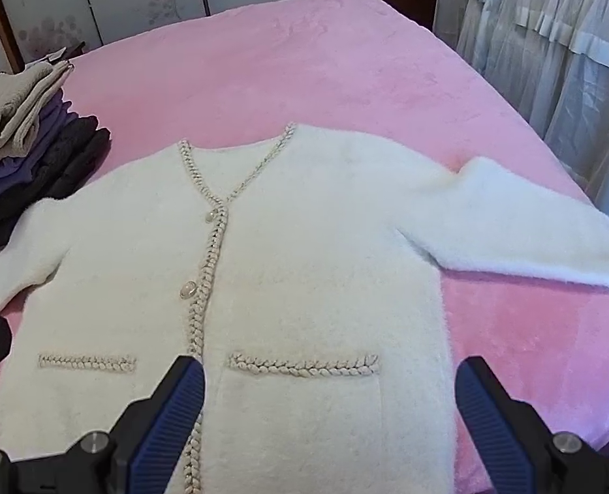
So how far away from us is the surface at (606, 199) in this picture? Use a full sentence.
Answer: The camera is separated from the surface at (606, 199) by 88.9 cm.
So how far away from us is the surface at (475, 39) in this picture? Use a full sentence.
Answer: The camera is separated from the surface at (475, 39) by 131.0 cm.
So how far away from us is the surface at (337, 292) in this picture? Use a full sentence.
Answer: The camera is separated from the surface at (337, 292) by 41.8 cm.
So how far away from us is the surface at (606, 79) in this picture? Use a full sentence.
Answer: The camera is separated from the surface at (606, 79) by 79.5 cm.
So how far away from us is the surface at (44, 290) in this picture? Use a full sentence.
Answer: The camera is separated from the surface at (44, 290) by 48.2 cm.
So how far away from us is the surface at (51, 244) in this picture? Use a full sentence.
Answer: The camera is separated from the surface at (51, 244) by 52.7 cm.
